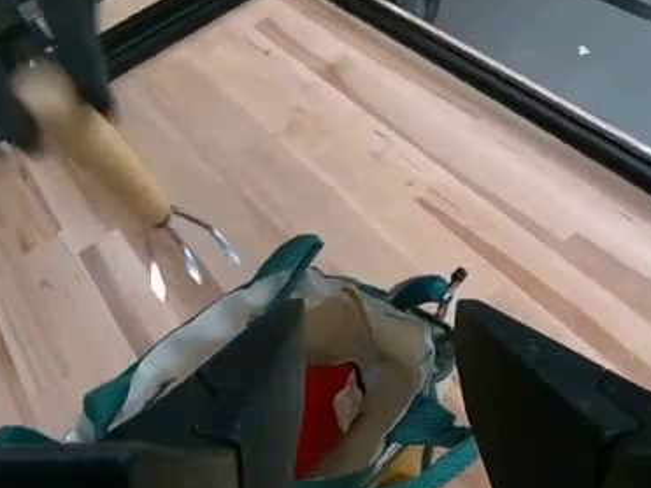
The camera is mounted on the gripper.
Given the wooden handle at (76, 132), is the bag at (369, 329) left or right of it in the image?

Right.

To get the wooden handle over to the bag at (369, 329), would it have to move closer to the camera or farther from the camera?

Farther.

To get the wooden handle to the bag at (369, 329), which way does it have to go in the frame: down or up?

Down.

